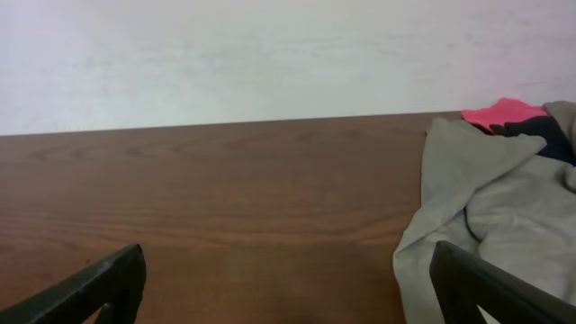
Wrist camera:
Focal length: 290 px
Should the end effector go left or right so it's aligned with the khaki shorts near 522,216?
right
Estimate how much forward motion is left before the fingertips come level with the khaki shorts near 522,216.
17.9cm
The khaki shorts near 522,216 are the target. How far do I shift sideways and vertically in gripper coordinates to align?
right by 24.4cm, down by 10.6cm
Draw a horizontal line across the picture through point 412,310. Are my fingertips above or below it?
above
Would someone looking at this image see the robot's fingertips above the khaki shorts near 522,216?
no
